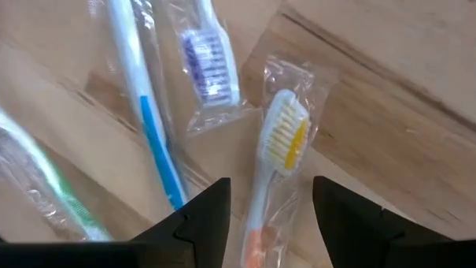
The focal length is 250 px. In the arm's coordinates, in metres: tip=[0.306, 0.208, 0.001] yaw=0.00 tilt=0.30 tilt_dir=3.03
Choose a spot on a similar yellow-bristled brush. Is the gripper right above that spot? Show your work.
Similar yellow-bristled brush: pixel (275, 161)
Spot straight below the gripper: (276, 184)
Gap right in the picture ≈ 0.000 m
Gap up in the picture ≈ 0.012 m
Picture right, in the arm's axes = (cos(yaw), sin(yaw)) = (cos(0.00), sin(0.00)) = (1.000, 0.000)
Picture up, in the arm's axes = (-sin(yaw), cos(yaw)) = (0.000, 1.000)
Move = gap right × picture right + gap up × picture up = 0.000 × (1.000, 0.000) + 0.012 × (0.000, 1.000) = (0.000, 0.012) m
New position = tip + move = (0.306, 0.208) + (0.000, 0.012) = (0.306, 0.220) m
Length of the move = √(0.000² + 0.012²) = 0.012 m
Lined up (within 0.02 m)? 0.012 < 0.02, so yes
